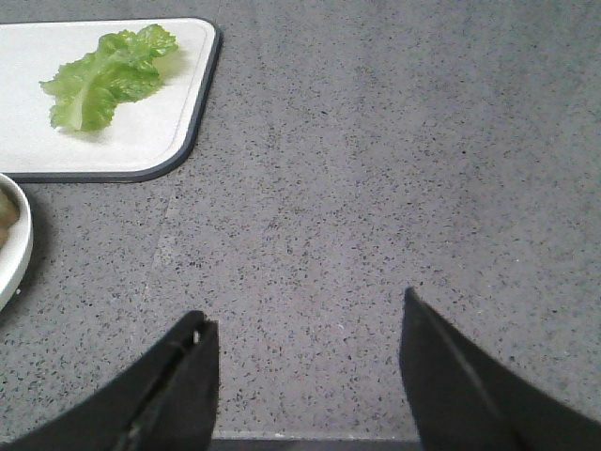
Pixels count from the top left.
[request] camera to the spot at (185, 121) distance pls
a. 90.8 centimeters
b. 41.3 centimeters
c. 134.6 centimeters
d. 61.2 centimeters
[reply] b
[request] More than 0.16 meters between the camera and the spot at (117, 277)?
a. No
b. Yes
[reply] b
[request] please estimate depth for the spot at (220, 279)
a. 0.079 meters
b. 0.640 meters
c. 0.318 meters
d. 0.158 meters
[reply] c
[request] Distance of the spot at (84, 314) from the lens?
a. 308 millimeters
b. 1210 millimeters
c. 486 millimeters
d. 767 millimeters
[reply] a
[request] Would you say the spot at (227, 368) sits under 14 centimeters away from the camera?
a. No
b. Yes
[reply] a
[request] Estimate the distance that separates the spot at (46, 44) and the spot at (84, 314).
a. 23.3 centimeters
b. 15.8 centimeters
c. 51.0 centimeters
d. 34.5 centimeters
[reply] d
